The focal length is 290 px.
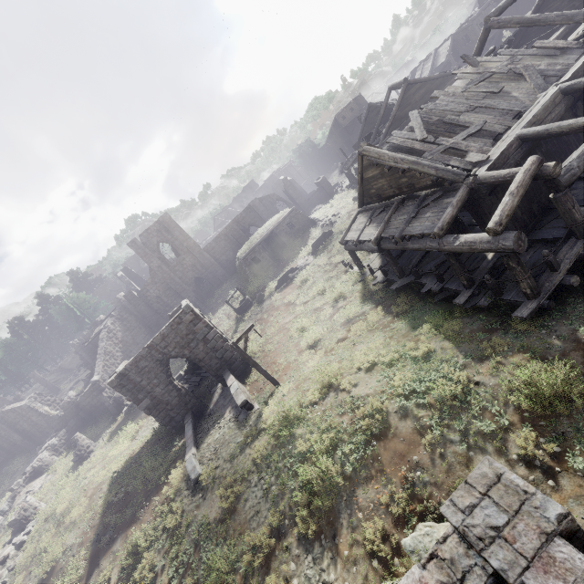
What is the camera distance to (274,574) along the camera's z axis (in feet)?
25.6

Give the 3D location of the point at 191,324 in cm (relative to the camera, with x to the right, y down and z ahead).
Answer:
(-603, 194, 1747)

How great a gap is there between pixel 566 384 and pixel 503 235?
4.15 m

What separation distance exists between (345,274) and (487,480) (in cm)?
1728

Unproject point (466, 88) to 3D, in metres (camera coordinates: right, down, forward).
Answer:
(7.86, -9.13, 13.13)

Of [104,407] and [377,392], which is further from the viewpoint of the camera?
[104,407]

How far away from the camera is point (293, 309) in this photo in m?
21.9

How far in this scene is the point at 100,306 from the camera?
42.7m

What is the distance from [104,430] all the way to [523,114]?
35.0 m

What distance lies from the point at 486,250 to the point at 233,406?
1350 centimetres

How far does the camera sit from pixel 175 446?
51.4 feet

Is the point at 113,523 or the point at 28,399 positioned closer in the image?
the point at 113,523

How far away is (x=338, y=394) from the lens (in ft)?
36.8

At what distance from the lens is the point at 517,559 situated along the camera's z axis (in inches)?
158

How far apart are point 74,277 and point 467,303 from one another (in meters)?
91.0

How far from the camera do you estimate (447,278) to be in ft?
41.9

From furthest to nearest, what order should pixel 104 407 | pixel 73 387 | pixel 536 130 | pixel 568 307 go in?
pixel 73 387, pixel 104 407, pixel 536 130, pixel 568 307

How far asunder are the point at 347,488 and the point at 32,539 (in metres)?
20.3

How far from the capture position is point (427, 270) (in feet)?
46.1

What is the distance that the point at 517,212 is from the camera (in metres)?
10.9

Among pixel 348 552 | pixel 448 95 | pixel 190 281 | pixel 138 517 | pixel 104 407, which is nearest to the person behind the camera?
pixel 348 552

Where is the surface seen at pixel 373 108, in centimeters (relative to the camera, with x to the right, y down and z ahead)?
(1039, -2340, 3716)

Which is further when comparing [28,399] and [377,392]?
[28,399]
